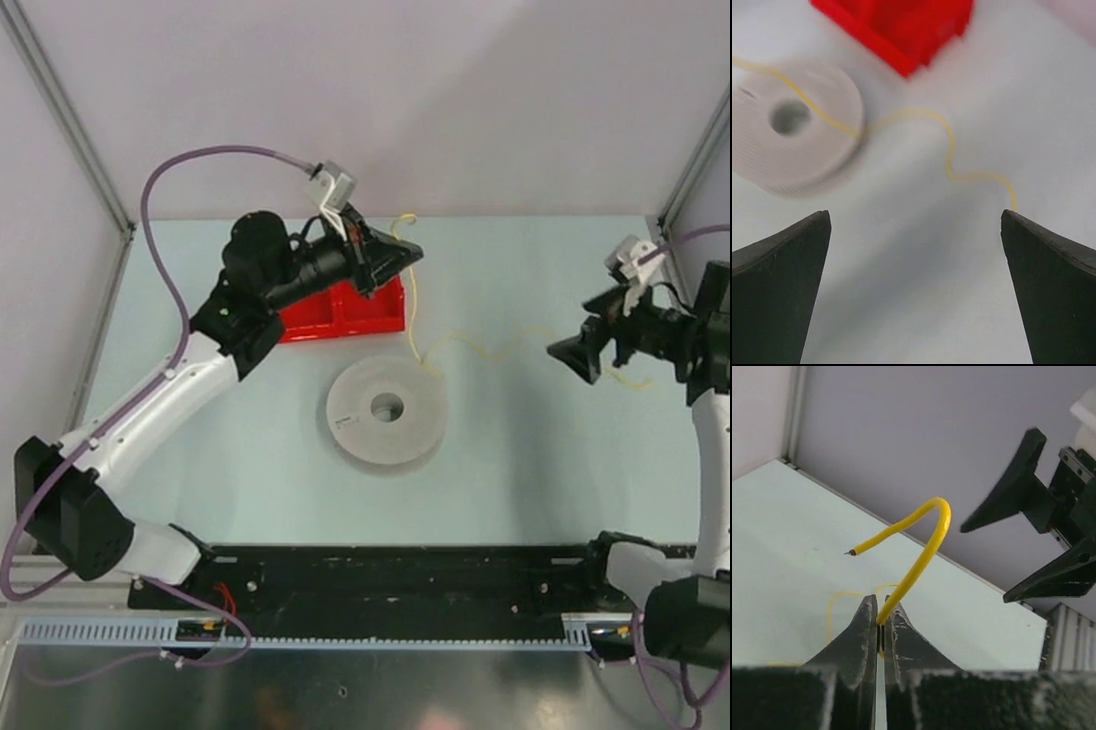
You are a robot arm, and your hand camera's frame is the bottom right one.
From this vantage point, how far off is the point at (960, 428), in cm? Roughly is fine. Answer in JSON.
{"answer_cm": 70}
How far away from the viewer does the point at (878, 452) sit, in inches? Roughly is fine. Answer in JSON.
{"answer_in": 31}
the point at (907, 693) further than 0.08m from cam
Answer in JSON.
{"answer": false}
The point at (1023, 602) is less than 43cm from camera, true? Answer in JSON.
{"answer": false}
